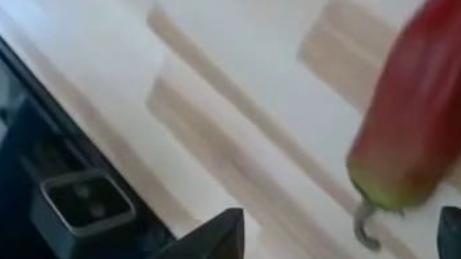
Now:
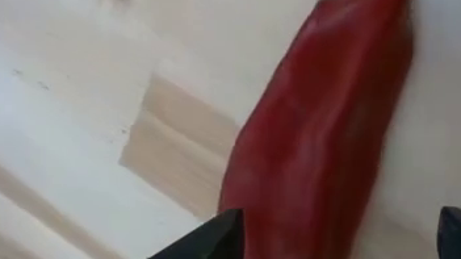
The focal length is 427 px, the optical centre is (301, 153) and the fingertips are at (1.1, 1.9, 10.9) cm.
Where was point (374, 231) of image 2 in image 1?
out of view
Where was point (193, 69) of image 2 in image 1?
out of view
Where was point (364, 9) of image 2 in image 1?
out of view
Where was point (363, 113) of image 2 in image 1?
out of view
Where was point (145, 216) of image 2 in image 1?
[313, 103]
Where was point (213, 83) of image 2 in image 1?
out of view
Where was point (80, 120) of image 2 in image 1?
[270, 23]
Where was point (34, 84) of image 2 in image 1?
out of view
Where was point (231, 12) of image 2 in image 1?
out of view
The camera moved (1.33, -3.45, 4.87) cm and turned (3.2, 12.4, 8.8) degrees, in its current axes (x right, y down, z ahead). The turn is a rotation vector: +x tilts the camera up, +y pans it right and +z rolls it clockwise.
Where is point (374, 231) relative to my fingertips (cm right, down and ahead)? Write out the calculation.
Same point in image 1: out of view, so can't triangulate
Depth ≈ 13.3 cm
Right of the camera = (x - centre x) × depth / focal length = (374 - 301) × 13.3 / 427 = 2.3 cm
Down from the camera = (y - centre y) × depth / focal length = (231 - 153) × 13.3 / 427 = 2.4 cm
Offset = (right, down, depth) - fingertips = (2.3, 2.4, 13.3) - (1.1, 1.9, 10.9) = (1.2, 0.5, 2.4) cm
Between the fingers? no
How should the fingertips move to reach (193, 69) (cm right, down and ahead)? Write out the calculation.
Same point in image 1: out of view, so can't triangulate
Depth ≈ 14.2 cm
Right of the camera = (x - centre x) × depth / focal length = (193 - 301) × 14.2 / 427 = -3.6 cm
Down from the camera = (y - centre y) × depth / focal length = (69 - 153) × 14.2 / 427 = -2.8 cm
Offset = (right, down, depth) - fingertips = (-3.6, -2.8, 14.2) - (1.1, 1.9, 10.9) = (-4.7, -4.7, 3.3) cm
Between the fingers? no
